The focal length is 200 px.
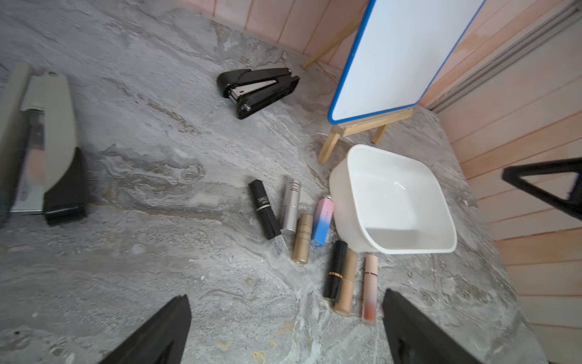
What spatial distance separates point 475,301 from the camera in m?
0.429

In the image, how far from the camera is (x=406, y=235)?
389 millimetres

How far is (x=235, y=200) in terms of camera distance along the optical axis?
0.879 ft

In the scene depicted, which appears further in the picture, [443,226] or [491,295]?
[491,295]

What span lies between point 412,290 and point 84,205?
46.2 cm

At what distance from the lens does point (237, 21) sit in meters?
0.414

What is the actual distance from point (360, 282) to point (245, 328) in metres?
0.182

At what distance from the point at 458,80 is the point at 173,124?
0.828 meters

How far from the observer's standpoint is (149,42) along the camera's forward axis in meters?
0.293

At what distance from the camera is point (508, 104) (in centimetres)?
57.8

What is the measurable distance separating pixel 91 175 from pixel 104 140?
39 millimetres

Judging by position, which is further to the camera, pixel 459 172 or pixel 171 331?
pixel 459 172

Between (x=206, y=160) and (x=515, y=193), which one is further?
(x=515, y=193)

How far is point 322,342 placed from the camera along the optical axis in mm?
253

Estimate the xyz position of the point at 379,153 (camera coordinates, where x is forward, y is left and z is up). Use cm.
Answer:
(34.9, -16.0, 5.3)

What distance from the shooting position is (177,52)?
0.309 m

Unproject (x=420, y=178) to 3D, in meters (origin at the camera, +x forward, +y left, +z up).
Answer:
(0.407, -0.270, 0.015)

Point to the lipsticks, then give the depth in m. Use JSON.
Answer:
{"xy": [264, 208], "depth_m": 0.263}
